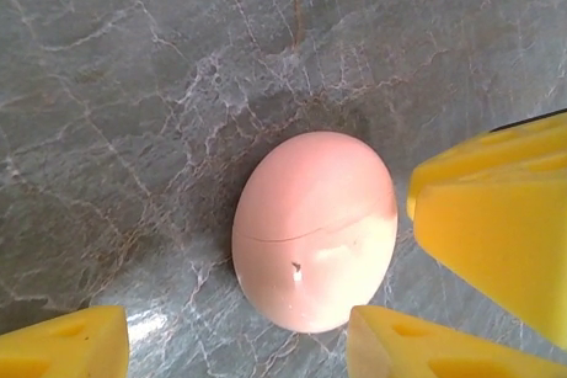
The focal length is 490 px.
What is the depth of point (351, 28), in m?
0.14
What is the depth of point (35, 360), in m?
0.07
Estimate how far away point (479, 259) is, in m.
0.10
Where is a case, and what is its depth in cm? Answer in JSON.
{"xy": [316, 228], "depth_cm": 10.6}
